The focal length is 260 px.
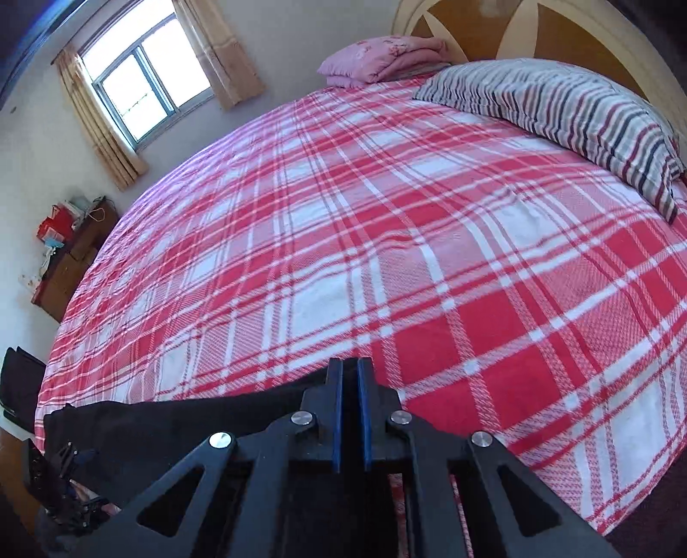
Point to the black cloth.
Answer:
[171, 424]

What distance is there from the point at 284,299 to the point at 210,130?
86.46 inches

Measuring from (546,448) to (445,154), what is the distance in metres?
0.306

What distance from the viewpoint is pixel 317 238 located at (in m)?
0.236

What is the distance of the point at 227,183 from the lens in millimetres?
451

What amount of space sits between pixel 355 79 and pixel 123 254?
926 mm

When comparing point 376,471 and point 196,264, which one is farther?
point 196,264

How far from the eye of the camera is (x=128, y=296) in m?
0.342

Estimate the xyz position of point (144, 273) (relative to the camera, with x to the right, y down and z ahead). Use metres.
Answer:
(-0.359, -0.035, 0.366)

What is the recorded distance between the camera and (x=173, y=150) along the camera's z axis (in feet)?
5.249

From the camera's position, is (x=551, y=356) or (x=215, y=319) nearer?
(x=551, y=356)

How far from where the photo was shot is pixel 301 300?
19.3 centimetres

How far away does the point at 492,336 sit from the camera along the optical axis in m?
0.129

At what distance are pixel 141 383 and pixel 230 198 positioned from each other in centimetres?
31.9

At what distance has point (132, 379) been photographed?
0.684ft

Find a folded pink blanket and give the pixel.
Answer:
[381,59]

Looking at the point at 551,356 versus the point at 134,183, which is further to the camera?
the point at 134,183

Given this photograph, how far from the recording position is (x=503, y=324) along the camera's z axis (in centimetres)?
13.0

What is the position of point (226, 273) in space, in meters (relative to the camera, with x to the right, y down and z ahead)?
(-0.125, -0.020, 0.254)

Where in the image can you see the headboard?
(571,30)
